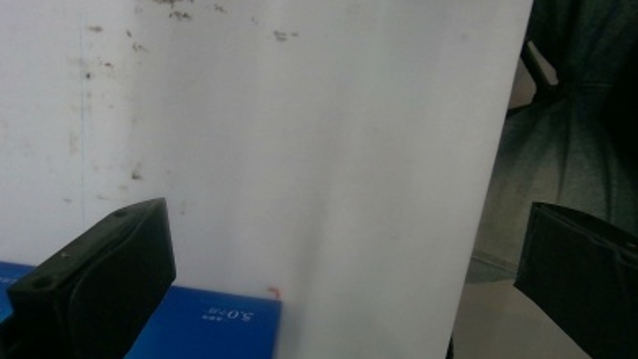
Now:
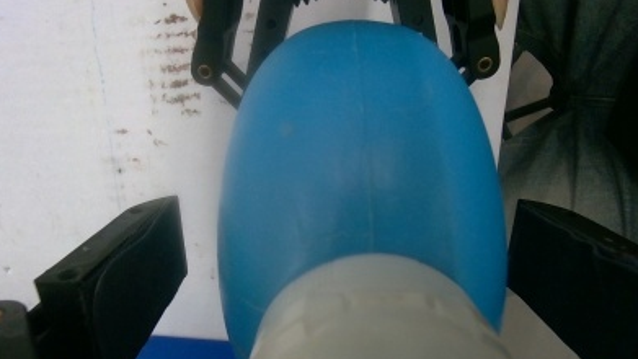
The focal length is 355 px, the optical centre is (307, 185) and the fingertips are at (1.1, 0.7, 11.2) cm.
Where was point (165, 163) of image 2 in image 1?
[143, 73]
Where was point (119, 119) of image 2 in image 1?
[95, 14]
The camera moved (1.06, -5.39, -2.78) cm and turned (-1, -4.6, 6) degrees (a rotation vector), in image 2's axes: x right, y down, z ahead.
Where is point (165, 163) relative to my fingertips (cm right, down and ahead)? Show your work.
In image 1: (143, 73)
Lens distortion: small
Without the rotation = (143, 73) rotated by (1, 4.6, -6) degrees = (165, 86)
Parallax in y = 86 − 163 = -77 px
Pixels from centre = 86 − 185 = -99 px
Depth = (focal length × move down − pixels from centre × move ahead) ÷ parallax = (355 × (-5.39) − (-99) × (-2.78)) ÷ (-77) = (-1913.45 − 275.22) ÷ (-77) = -2188.67 ÷ (-77) = 28.4 cm
Right of the camera = (x − centre x) × depth ÷ focal length = (165 − 307) × 28.4 ÷ 355 = -11.4 cm
Down from the camera = (y − centre y) × depth ÷ focal length = (163 − 185) × 28.4 ÷ 355 = -1.8 cm
Offset = (right, down, depth) − fingertips = (-11.4, -1.8, 28.4) − (1.1, 0.7, 11.2) = (-12.5, -2.5, 17.2) cm
Is that point where the fingertips would close? no
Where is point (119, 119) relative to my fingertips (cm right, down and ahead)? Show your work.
In image 1: (95, 14)
Lens distortion: small
Without the rotation = (95, 14) rotated by (1, 4.6, -6) degrees = (114, 35)
Parallax in y = 35 − 119 = -84 px
Pixels from centre = 35 − 185 = -150 px
Depth = (focal length × move down − pixels from centre × move ahead) ÷ parallax = (355 × (-5.39) − (-150) × (-2.78)) ÷ (-84) = (-1913.45 − 417) ÷ (-84) = -2330.45 ÷ (-84) = 27.7 cm
Right of the camera = (x − centre x) × depth ÷ focal length = (119 − 307) × 27.7 ÷ 355 = -14.7 cm
Down from the camera = (y − centre y) × depth ÷ focal length = (119 − 185) × 27.7 ÷ 355 = -5.1 cm
Offset = (right, down, depth) − fingertips = (-14.7, -5.1, 27.7) − (1.1, 0.7, 11.2) = (-15.8, -5.8, 16.5) cm
Is that point where the fingertips would close? no
